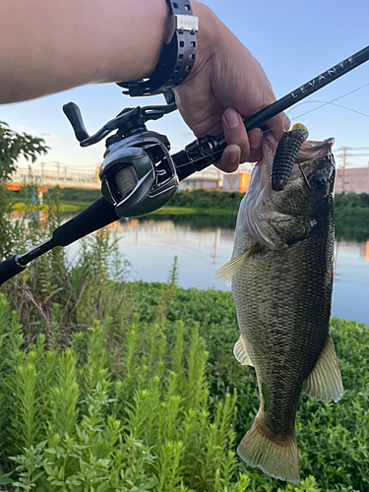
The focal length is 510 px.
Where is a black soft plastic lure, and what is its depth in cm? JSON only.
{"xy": [286, 155], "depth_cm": 43.3}
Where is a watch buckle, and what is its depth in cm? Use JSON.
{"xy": [182, 25], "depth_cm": 43.4}
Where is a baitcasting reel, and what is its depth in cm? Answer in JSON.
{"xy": [132, 159], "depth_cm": 40.9}
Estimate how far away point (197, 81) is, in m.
0.512
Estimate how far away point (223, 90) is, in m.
0.513
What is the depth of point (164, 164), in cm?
43.3
